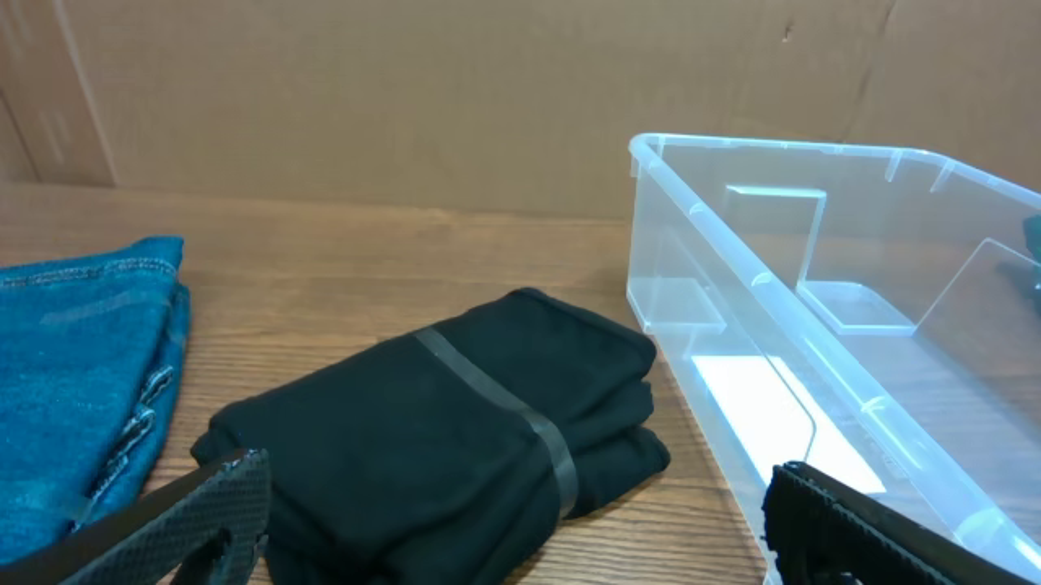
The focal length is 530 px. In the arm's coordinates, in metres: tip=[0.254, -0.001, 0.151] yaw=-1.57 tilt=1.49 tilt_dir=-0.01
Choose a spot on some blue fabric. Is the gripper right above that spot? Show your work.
Blue fabric: pixel (95, 307)
Going straight down, the gripper lands: below the picture
Gap right in the picture ≈ -0.257 m
Gap up in the picture ≈ 0.210 m
Picture right, in the arm's axes = (cos(yaw), sin(yaw)) = (cos(-1.57), sin(-1.57)) = (0.001, -1.000)
Picture up, in the arm's axes = (-sin(yaw), cos(yaw)) = (1.000, 0.001)
Move = gap right × picture right + gap up × picture up = -0.257 × (0.001, -1.000) + 0.210 × (1.000, 0.001) = (0.210, 0.257) m
Goal = tip + move = (0.254, -0.001) + (0.210, 0.257) = (0.464, 0.256) m
Distance to move = √(0.210² + 0.257²) = 0.332 m
Lined up (within 0.02 m)? 0.332 ≥ 0.02, so no
